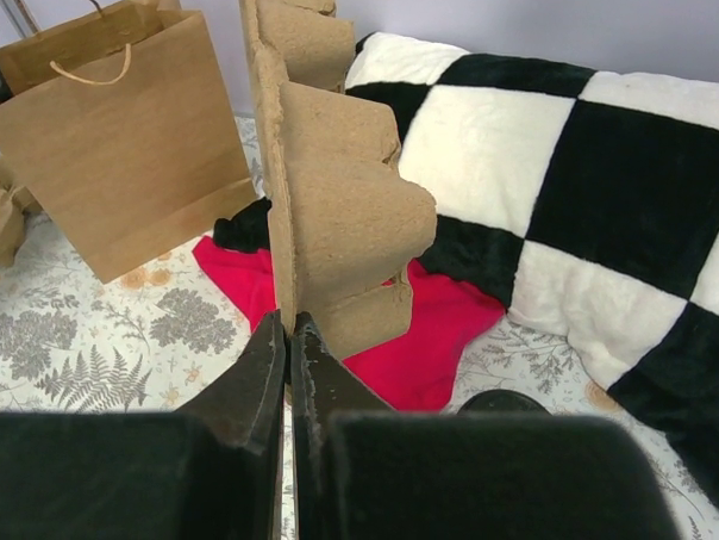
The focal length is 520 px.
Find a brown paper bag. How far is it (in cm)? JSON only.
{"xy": [113, 131], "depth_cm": 58.9}
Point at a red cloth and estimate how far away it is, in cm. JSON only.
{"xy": [407, 367], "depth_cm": 56.7}
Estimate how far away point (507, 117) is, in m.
0.53
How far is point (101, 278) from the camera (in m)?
0.74
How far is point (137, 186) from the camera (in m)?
0.66
